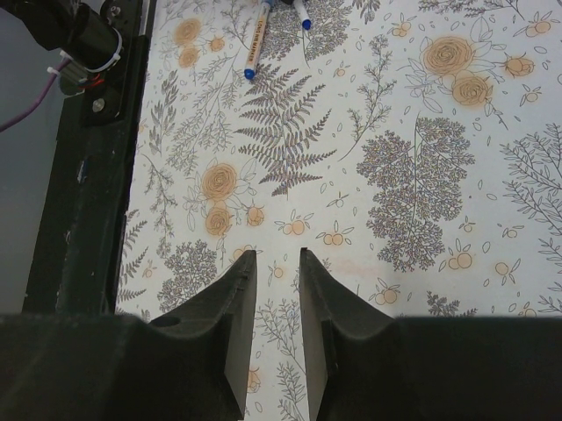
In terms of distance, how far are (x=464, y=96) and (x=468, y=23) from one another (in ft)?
0.237

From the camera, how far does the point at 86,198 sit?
0.407m

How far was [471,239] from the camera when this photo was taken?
253mm

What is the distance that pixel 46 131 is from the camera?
474mm

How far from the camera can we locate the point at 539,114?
0.259 m

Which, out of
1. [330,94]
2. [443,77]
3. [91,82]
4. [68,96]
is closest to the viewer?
[443,77]

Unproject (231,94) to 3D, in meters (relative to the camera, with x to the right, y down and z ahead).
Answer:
(-0.054, -0.129, 0.371)

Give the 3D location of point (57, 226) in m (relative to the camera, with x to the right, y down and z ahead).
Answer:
(-0.269, 0.015, 0.411)

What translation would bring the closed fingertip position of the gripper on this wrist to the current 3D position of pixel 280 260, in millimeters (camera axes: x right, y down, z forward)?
(1, 21, 152)

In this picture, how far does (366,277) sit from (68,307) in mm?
319

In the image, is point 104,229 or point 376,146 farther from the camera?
point 104,229

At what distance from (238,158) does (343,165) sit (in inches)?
4.21

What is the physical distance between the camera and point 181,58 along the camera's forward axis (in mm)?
414

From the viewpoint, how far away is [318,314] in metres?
0.082

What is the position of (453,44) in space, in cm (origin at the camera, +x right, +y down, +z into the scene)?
(15.0, -14.9, 29.8)

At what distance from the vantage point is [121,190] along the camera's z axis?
39.5 cm

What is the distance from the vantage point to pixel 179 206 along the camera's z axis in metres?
0.355

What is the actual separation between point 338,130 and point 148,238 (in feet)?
0.720

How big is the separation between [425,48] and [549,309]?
0.231m

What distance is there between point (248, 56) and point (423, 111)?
0.189 metres

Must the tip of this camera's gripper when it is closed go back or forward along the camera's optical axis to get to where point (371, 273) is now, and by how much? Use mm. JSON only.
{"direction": "forward", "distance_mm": 122}

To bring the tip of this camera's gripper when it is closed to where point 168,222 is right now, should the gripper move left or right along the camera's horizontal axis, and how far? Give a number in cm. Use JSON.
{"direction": "left", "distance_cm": 11.5}

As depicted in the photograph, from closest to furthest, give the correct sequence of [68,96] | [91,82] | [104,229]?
[104,229] < [91,82] < [68,96]

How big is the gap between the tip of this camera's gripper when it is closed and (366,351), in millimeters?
105

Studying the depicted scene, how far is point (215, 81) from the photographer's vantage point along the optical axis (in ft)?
1.260

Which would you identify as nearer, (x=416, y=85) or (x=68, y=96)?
(x=416, y=85)

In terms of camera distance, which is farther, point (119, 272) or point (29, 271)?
point (29, 271)
